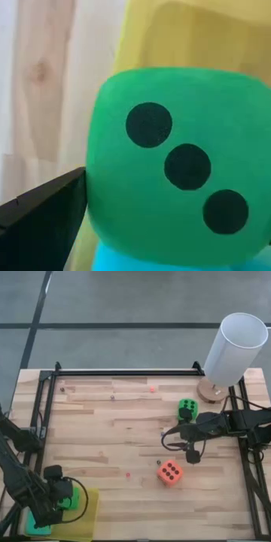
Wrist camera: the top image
In this image, is the teal die at x=157, y=212 less than 50 millimeters from the tips of the fingers?
Yes.
Figure out if the end effector must move up or down in its own image frame to point at the green die at x=185, y=164.
Up.
